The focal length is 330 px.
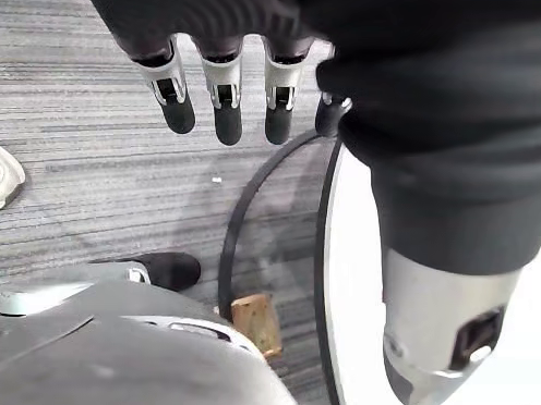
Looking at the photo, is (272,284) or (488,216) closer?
(488,216)

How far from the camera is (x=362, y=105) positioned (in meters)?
0.065

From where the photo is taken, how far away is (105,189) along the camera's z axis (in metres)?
0.600

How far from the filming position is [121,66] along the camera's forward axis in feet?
2.169

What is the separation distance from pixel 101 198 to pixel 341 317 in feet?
1.673

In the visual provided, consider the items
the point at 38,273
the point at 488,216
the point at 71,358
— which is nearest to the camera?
the point at 488,216

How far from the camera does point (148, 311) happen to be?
19.8 cm

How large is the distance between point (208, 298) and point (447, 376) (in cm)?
58.1

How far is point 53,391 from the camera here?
9.2cm

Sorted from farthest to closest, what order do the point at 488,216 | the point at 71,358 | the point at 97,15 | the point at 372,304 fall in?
the point at 97,15
the point at 372,304
the point at 71,358
the point at 488,216

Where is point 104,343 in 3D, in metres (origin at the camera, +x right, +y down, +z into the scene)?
(-0.066, 0.056, 0.127)

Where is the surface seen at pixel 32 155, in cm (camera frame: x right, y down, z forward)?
(-41.6, -8.2, 57.2)

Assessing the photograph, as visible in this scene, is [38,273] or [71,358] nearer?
[71,358]

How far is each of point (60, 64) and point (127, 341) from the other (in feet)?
2.199

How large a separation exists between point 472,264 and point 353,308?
0.662 ft

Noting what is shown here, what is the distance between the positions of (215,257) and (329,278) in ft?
1.408

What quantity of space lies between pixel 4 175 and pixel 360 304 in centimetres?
60.1

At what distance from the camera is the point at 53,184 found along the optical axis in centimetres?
57.4

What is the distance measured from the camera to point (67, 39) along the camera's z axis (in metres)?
0.635

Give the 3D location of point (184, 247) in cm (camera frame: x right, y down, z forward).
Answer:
(-16.5, 8.8, 62.9)

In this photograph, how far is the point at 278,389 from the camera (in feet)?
0.468

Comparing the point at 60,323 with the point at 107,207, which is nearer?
the point at 60,323

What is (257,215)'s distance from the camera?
27.48 inches
